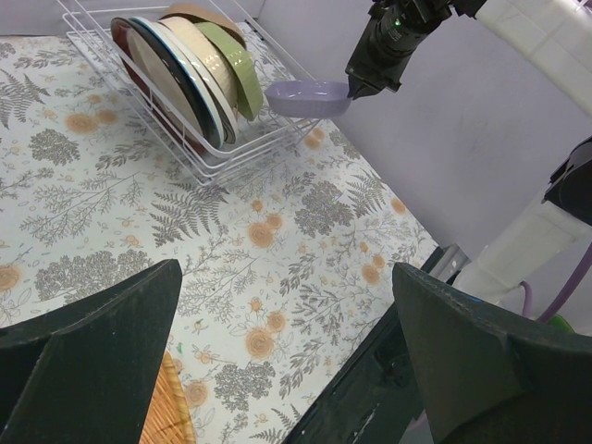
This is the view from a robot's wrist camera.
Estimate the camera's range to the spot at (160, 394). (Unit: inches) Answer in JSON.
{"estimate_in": 15.2}
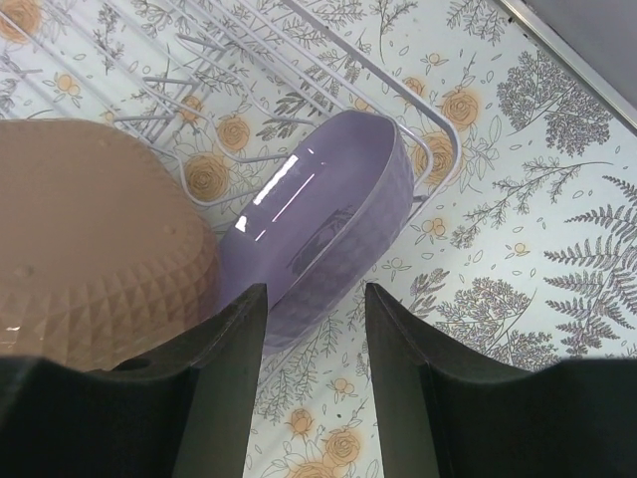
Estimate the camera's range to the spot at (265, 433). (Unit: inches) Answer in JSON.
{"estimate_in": 12.4}
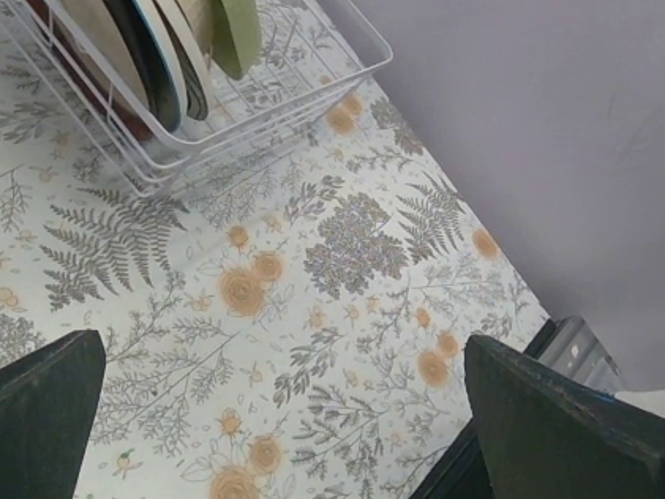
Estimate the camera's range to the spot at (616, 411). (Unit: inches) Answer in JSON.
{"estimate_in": 3.9}
